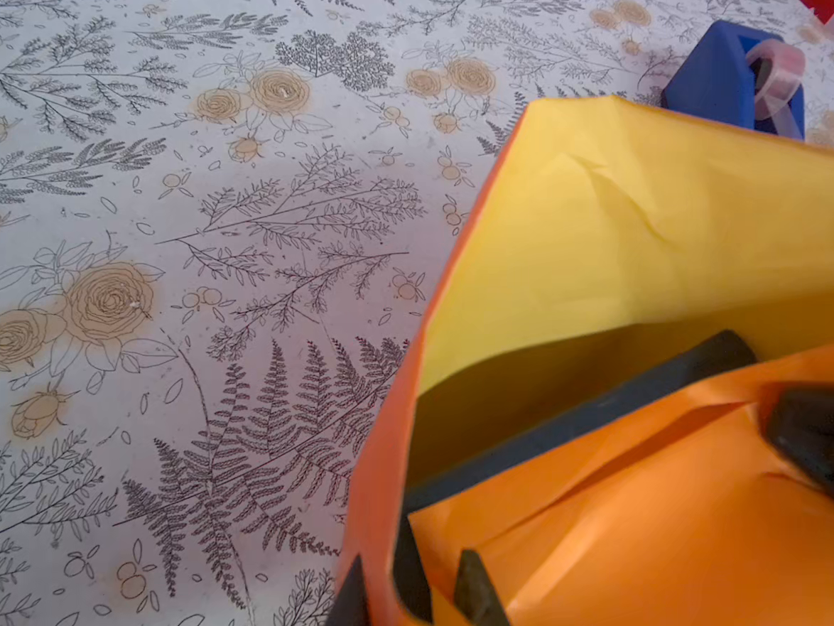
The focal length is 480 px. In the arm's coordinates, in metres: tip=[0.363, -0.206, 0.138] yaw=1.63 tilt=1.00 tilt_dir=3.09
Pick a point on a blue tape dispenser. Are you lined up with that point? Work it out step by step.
Blue tape dispenser: pixel (724, 78)
Going straight down, the gripper lands at: (370, 583)
Error right in the picture: about 0.224 m
Error up in the picture: about 0.284 m
Picture right, in the arm's axes = (cos(yaw), sin(yaw)) = (cos(1.63), sin(1.63)) = (-0.059, 0.998)
Picture up, in the arm's axes = (-sin(yaw), cos(yaw)) = (-0.998, -0.059)
Move = error right * picture right + error up * picture up = 0.224 * (-0.059, 0.998) + 0.284 * (-0.998, -0.059) = (-0.297, 0.207) m
Target = tip + move = (0.363, -0.206) + (-0.297, 0.207) = (0.066, 0.001) m
Length of the move = sqrt((-0.297)^2 + 0.207^2) = 0.362 m
Lined up (within 0.02 m)? 0.362 >= 0.02, so no
